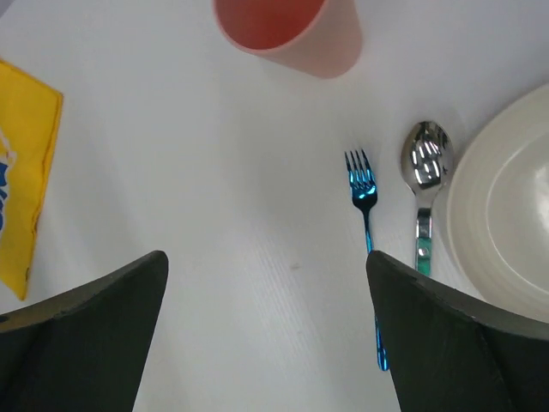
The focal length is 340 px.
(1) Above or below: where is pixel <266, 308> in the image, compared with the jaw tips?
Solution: Pixel <266, 308> appears below the jaw tips in the image.
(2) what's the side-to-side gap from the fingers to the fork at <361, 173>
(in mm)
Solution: That's 84 mm right.
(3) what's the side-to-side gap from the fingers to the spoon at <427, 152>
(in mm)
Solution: That's 126 mm right.
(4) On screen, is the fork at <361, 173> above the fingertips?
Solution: Yes.
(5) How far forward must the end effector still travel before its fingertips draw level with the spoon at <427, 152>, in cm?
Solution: 12.5 cm more.
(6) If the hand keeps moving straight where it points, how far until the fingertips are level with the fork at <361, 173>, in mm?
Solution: About 143 mm.
